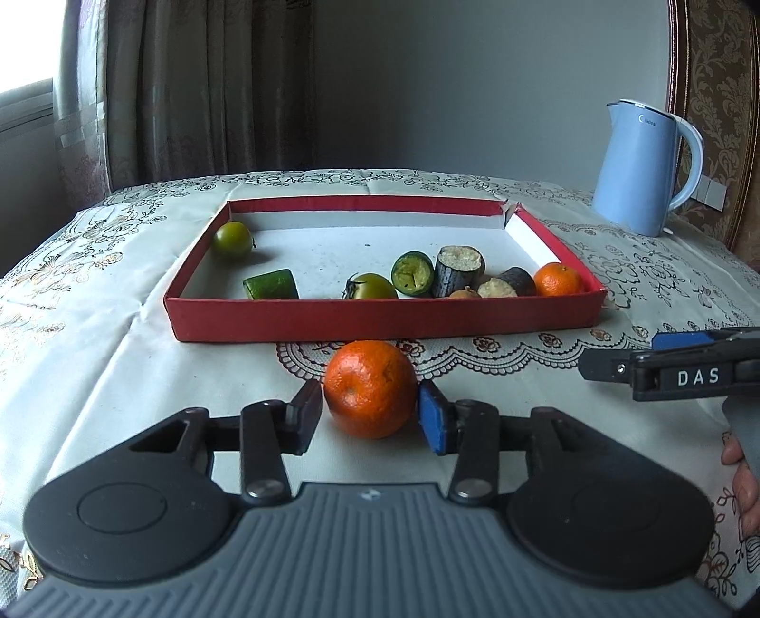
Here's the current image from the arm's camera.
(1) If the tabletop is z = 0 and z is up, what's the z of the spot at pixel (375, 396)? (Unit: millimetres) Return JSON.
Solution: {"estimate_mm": 42}
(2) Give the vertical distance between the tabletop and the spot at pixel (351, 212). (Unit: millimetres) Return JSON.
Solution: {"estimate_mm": 19}
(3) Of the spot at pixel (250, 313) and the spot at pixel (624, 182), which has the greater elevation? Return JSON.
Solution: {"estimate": "spot at pixel (624, 182)"}
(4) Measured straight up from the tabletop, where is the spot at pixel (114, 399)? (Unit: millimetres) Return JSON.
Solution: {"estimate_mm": 0}
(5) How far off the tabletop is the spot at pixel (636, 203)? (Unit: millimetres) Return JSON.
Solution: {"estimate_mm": 48}
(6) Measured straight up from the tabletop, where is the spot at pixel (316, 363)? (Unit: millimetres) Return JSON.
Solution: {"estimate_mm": 0}
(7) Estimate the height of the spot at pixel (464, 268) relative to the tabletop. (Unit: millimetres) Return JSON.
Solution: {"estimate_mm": 29}
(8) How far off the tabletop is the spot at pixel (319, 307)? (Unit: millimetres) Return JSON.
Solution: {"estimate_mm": 30}
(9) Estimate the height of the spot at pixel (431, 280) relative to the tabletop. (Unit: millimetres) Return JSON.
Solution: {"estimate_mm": 17}
